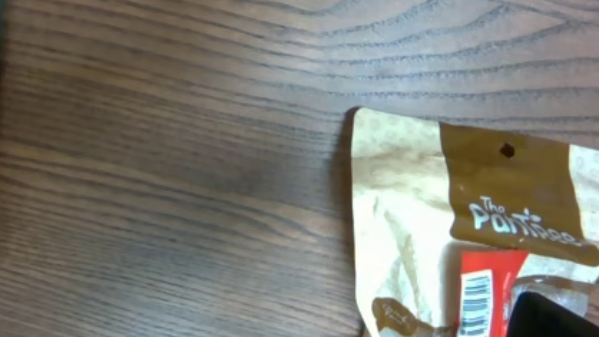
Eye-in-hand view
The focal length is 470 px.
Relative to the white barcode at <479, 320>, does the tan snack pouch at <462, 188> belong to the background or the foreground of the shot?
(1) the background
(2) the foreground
1
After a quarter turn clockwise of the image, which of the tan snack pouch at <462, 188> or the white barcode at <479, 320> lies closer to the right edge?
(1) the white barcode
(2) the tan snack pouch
2
